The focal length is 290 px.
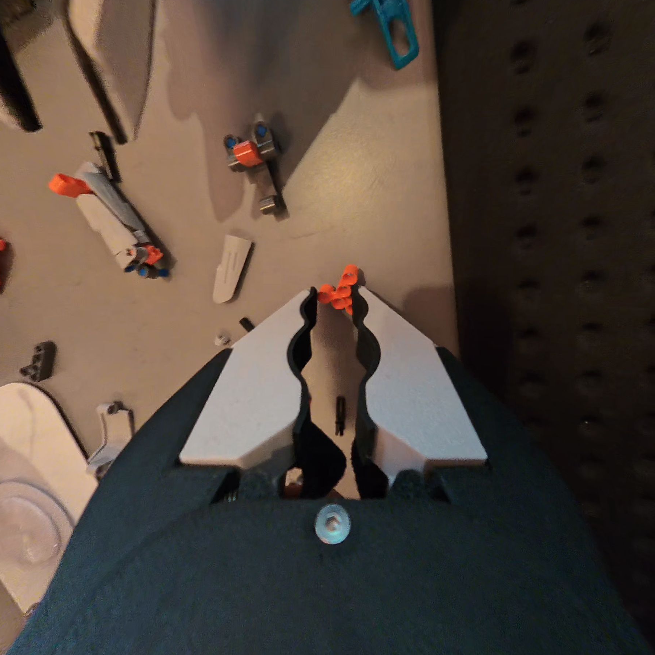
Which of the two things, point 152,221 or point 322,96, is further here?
point 152,221

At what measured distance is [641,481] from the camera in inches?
5.24

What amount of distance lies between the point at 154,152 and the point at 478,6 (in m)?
0.163

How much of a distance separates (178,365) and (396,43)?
209mm

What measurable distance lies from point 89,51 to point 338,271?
0.114 metres

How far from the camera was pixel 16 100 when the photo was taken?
0.079 metres

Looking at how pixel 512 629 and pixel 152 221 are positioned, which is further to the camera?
pixel 152 221

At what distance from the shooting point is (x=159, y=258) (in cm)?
16.4

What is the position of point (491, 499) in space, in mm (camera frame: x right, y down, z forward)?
(31, 33, 56)

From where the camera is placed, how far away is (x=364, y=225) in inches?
5.90

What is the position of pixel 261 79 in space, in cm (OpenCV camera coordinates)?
(-3.2, -12.2, 14.2)

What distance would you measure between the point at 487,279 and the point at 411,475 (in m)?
0.101

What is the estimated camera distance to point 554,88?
104mm

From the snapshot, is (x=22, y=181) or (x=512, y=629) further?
(x=22, y=181)

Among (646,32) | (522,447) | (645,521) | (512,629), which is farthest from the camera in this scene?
(645,521)

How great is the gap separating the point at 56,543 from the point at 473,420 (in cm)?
34.0

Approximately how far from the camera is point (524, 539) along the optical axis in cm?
5.1

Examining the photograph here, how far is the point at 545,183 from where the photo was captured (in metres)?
0.112

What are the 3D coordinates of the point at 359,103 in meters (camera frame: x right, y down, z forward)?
(0.016, -0.107, 0.136)

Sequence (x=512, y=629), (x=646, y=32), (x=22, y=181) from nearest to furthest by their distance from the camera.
1. (x=512, y=629)
2. (x=646, y=32)
3. (x=22, y=181)

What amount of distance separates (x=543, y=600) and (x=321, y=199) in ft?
0.510

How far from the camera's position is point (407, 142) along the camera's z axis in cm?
13.6

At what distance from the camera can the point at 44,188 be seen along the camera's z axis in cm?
18.0
